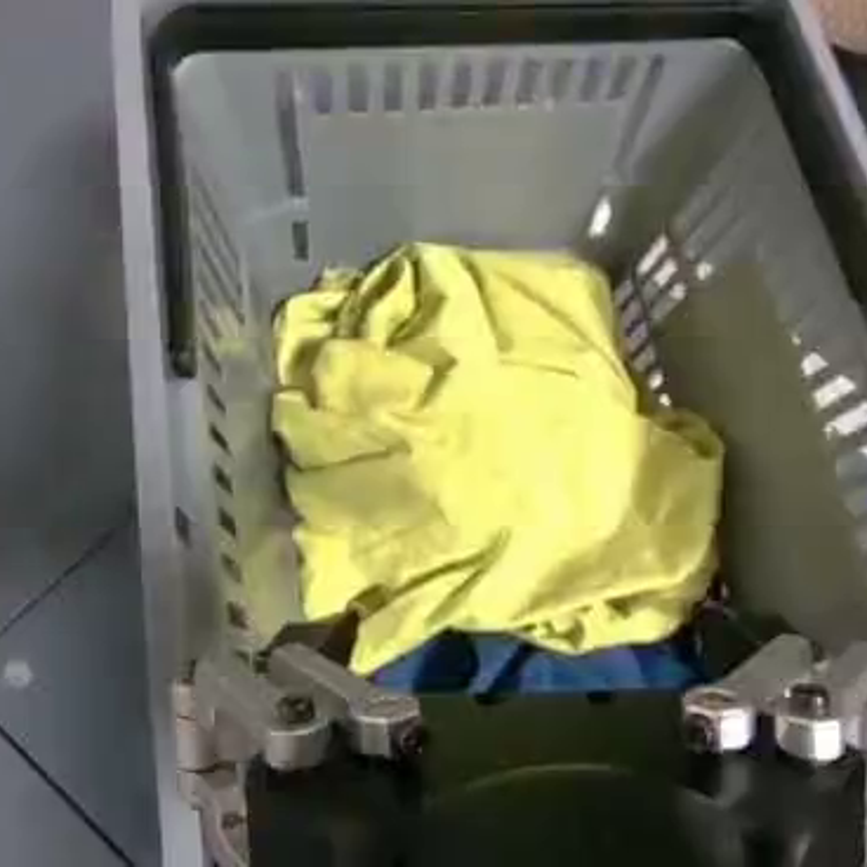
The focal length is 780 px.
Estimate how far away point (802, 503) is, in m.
0.377
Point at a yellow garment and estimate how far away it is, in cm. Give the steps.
Pixel: (505, 498)
Endpoints: (288, 469), (707, 428)
Span in the image = sqrt((707 - 288)^2 + (469 - 428)^2) = 421 px
Real span ≈ 23.3 cm
Depth = focal length * real span / span in the image = 780 * 23.3 / 421 = 43.2 cm
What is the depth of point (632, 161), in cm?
44.7
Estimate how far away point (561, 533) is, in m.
0.412
